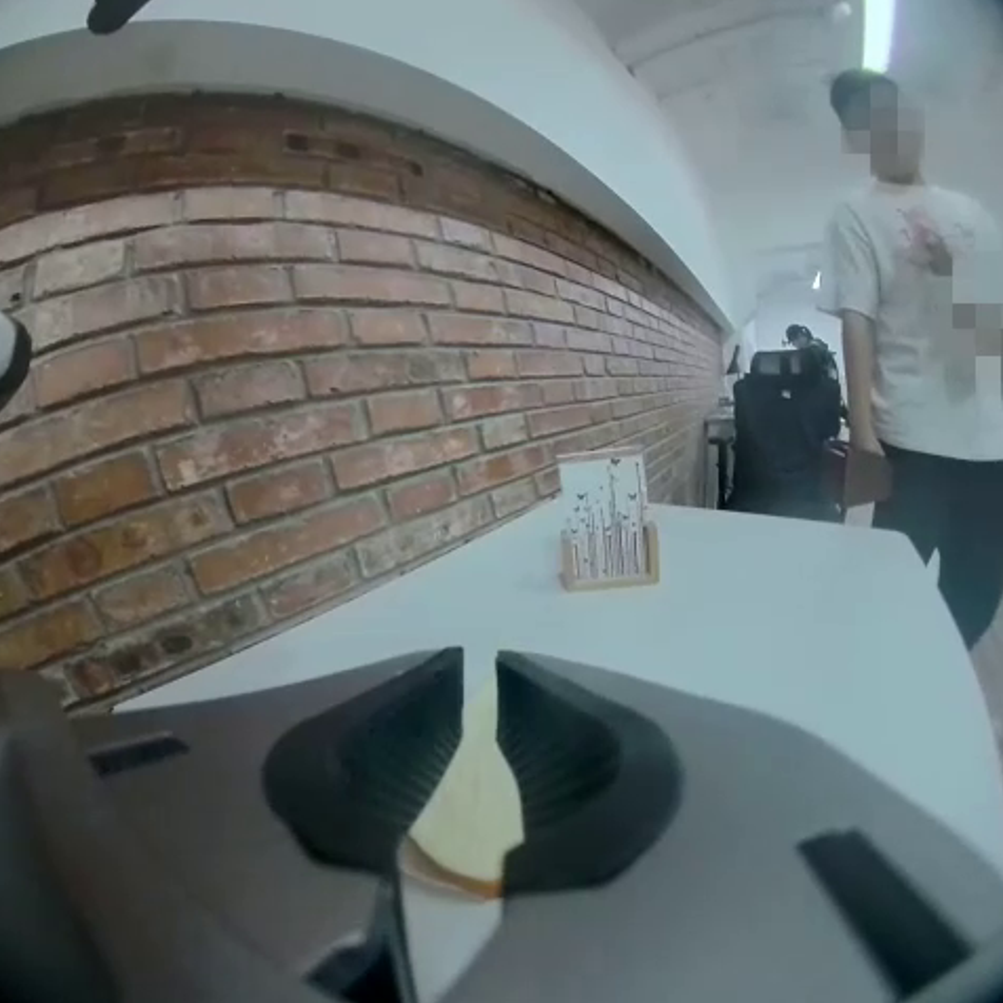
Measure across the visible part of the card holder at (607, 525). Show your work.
True size ≈ 9.3 cm
Opposite edges: (564, 520), (650, 518)
Apparent size = √((650 - 564)² + (520 - 518)²) = 86 px
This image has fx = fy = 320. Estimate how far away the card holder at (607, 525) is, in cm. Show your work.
Depth = focal length × true size / apparent size = 320 × 9.3 / 86 = 34.6 cm
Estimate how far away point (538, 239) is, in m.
0.559
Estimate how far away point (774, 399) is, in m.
1.160
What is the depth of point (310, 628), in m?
0.322
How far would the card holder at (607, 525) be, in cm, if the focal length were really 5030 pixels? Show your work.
Depth = focal length × true size / apparent size = 5030 × 9.3 / 86 = 543.9 cm
